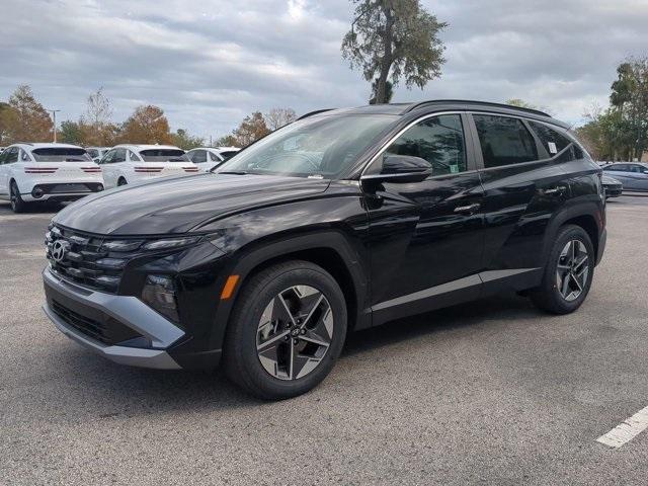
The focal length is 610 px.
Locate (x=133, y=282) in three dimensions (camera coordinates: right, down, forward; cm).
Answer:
(-97, 20, 310)

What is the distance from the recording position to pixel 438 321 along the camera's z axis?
5133mm

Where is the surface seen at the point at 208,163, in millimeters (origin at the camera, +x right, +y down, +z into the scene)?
(-3543, -2429, 18547)

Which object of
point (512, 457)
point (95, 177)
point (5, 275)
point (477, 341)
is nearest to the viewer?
point (512, 457)

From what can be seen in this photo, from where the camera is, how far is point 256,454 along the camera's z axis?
2918 millimetres

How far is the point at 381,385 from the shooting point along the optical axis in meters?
3.76

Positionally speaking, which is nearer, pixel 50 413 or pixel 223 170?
pixel 50 413

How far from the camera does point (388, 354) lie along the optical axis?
4.31m

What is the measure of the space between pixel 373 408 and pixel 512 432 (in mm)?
759

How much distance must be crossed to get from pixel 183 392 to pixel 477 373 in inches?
73.8

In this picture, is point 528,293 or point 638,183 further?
point 638,183

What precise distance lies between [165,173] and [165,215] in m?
13.6

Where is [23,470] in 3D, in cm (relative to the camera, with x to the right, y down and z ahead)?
(-135, 103, 274)

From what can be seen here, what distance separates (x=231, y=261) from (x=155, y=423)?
0.96 metres

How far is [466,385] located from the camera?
3.77m

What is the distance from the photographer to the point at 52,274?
3717 mm

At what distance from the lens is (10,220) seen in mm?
12930

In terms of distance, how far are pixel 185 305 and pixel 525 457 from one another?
1830mm

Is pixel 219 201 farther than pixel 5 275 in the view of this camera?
No

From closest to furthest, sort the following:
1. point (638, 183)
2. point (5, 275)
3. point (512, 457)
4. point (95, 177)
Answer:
point (512, 457) → point (5, 275) → point (95, 177) → point (638, 183)

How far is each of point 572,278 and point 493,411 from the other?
7.71 feet

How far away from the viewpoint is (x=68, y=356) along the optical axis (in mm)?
4180

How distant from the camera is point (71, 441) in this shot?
3.01 m
